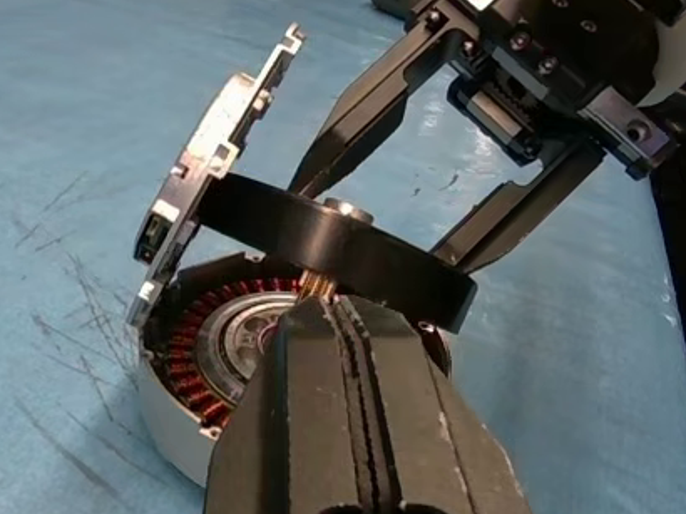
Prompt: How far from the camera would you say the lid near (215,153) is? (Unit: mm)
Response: Approx. 148 millimetres

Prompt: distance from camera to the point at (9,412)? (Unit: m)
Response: Approx. 0.190 metres

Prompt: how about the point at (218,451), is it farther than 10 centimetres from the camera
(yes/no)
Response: No

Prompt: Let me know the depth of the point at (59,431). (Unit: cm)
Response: Approx. 18.9 centimetres

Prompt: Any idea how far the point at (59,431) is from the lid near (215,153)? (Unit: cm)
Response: Approx. 10.2 centimetres

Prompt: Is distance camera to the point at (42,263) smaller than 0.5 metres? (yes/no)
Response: Yes

